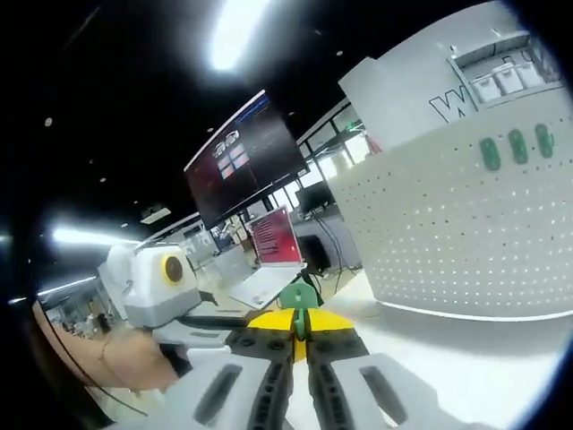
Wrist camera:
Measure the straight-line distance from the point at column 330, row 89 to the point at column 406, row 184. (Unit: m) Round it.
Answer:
About 3.31m.
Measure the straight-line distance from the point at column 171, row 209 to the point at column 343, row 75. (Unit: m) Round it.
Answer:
About 5.79m.
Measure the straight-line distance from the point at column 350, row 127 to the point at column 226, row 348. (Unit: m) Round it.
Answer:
About 4.10m.
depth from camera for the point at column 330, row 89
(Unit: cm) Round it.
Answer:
About 269cm.
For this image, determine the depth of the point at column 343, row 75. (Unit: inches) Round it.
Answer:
About 93in.
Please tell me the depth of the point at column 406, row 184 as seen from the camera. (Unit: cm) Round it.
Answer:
About 28cm.
